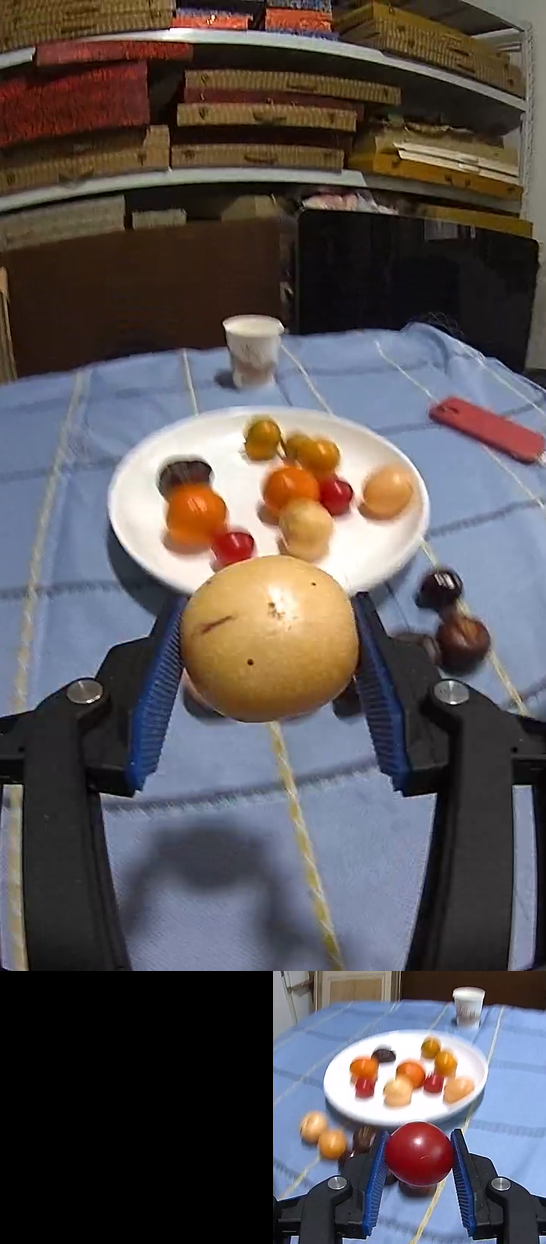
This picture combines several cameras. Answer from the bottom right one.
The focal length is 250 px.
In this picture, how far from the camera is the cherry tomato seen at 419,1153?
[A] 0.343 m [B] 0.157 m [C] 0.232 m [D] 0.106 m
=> D
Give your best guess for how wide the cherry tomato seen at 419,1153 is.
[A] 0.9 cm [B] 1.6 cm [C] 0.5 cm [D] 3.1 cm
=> D
